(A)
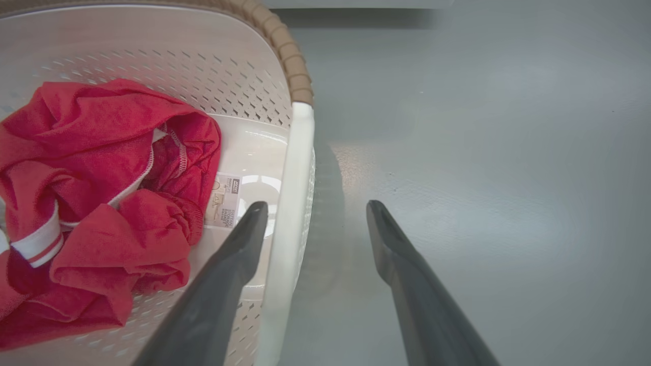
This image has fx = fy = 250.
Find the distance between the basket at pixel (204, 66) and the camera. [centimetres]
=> 18.6
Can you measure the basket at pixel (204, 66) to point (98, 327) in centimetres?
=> 21.7
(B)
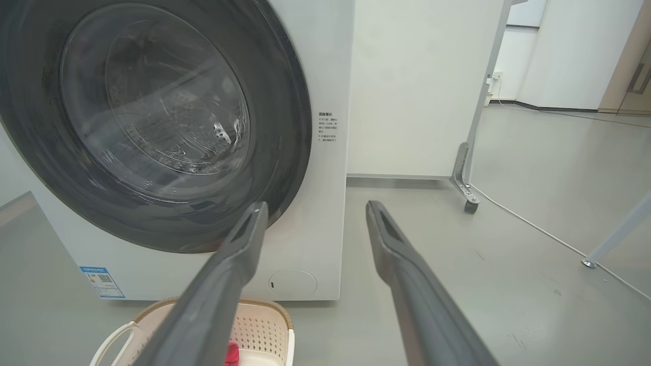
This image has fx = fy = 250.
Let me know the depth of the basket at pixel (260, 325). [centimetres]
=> 49.7
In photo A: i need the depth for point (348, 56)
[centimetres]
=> 25.3
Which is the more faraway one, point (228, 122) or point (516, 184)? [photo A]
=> point (228, 122)
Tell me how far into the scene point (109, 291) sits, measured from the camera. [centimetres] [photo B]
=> 58.4
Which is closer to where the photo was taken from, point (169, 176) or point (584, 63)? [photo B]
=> point (169, 176)
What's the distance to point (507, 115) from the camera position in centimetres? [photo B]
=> 258.3
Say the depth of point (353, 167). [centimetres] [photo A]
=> 24.6
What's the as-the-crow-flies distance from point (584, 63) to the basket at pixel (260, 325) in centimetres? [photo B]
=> 385.3
